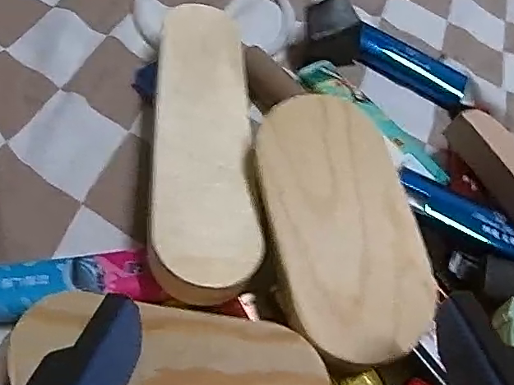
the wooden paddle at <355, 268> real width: 4 cm
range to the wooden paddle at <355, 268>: 14 cm
